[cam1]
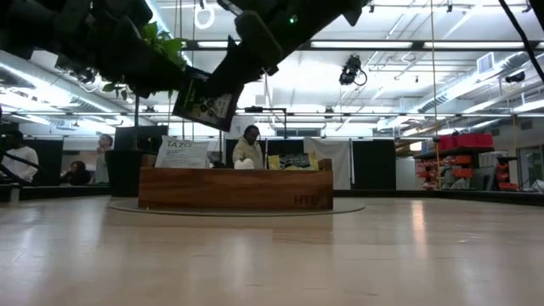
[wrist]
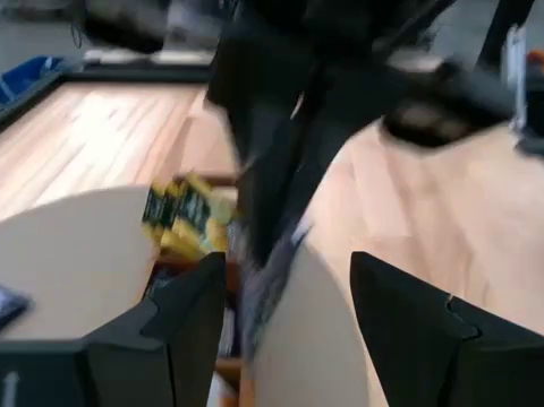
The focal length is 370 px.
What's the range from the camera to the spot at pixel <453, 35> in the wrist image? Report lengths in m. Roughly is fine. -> 3.24
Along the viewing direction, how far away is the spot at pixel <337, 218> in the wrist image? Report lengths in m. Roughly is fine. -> 0.37
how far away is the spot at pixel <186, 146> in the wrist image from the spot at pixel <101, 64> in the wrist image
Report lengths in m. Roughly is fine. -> 0.33
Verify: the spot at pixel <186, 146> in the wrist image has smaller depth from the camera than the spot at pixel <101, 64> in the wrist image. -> yes
